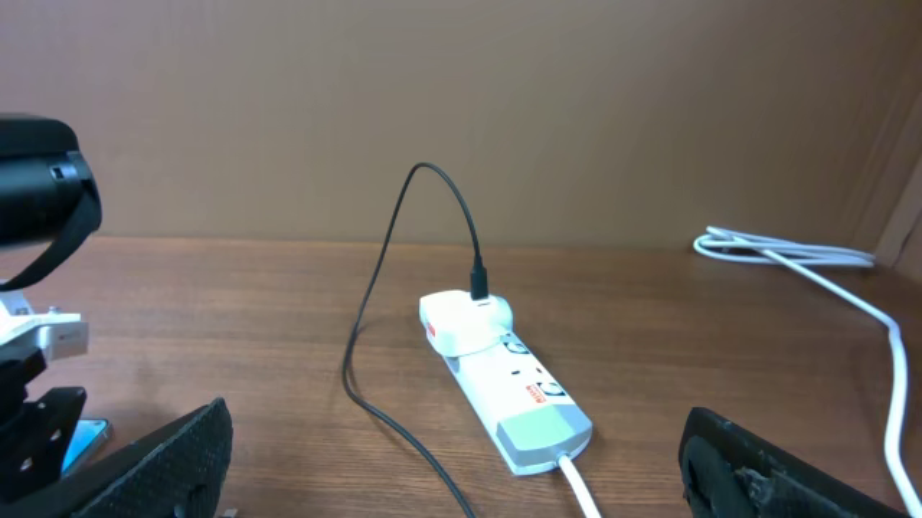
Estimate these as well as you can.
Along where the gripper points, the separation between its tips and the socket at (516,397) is 0.189m.
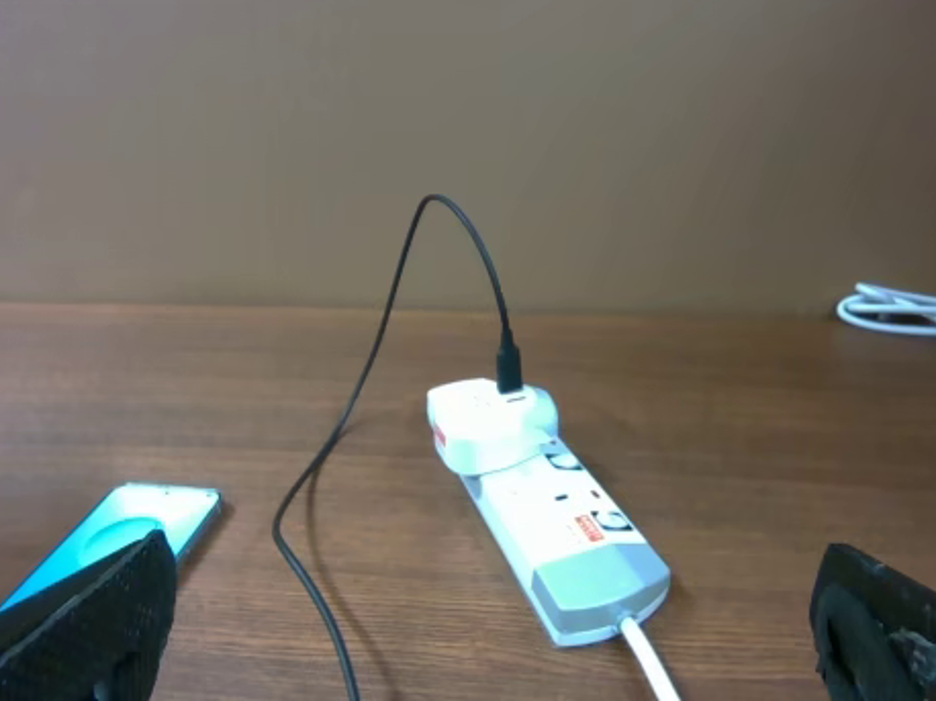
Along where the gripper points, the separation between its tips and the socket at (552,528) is 0.192m.
